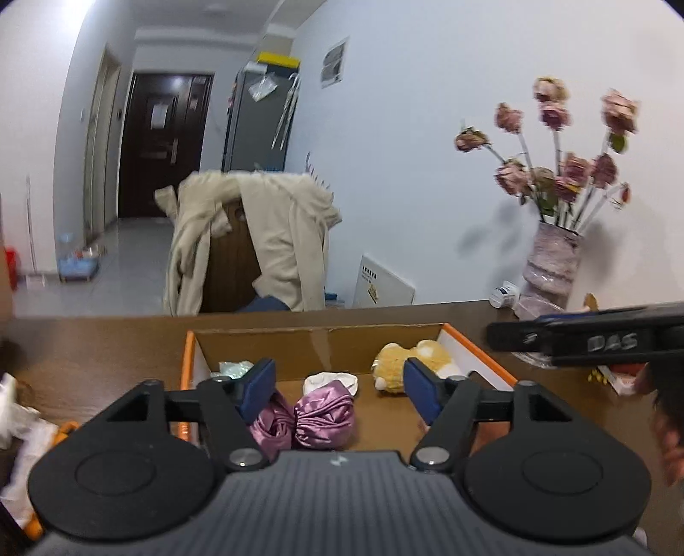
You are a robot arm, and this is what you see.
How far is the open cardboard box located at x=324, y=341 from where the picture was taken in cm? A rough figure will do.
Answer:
about 37 cm
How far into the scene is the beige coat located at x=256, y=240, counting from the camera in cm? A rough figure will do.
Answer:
about 96 cm
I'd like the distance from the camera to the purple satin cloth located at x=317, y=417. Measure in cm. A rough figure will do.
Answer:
about 27 cm
